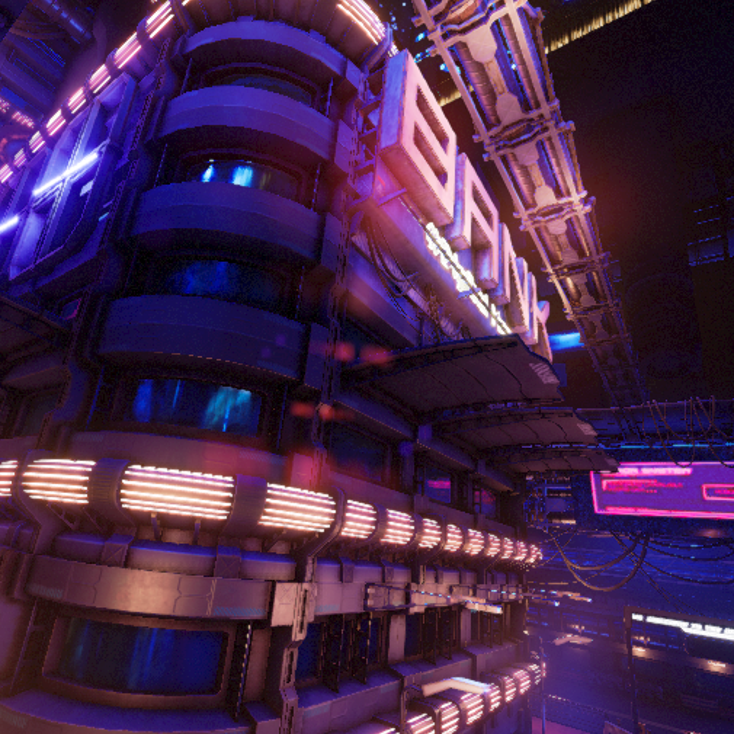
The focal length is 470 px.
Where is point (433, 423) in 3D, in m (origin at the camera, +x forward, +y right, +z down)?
(15.11, 2.10, 1.85)

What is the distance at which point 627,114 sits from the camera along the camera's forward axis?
70.8 metres

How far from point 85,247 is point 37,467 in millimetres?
6677

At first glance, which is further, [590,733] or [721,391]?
[721,391]

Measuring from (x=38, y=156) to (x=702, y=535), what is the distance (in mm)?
33176

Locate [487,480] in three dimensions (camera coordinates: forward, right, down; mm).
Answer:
(19651, 4961, 4772)

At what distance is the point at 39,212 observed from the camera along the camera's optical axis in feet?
49.8

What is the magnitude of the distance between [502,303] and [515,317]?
6.34 ft

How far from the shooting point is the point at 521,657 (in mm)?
19367

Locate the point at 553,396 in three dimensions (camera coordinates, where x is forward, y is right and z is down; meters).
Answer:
(12.10, 4.64, 0.76)

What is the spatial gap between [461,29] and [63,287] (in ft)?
47.8

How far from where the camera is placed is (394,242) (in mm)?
13261

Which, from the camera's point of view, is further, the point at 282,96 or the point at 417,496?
the point at 417,496

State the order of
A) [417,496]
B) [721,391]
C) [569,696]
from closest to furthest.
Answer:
1. [417,496]
2. [569,696]
3. [721,391]

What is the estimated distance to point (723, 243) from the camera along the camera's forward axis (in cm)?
7212

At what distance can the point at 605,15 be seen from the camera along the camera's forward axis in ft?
267

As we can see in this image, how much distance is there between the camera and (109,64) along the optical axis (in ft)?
49.6

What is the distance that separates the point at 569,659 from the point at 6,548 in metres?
48.9

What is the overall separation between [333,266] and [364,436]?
4.85 meters

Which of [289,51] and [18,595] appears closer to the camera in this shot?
[18,595]

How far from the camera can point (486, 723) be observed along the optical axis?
15.2 meters

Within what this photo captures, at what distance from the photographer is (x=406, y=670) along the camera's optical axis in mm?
12232

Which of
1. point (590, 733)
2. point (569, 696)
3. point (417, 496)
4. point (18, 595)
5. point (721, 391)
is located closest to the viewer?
point (18, 595)
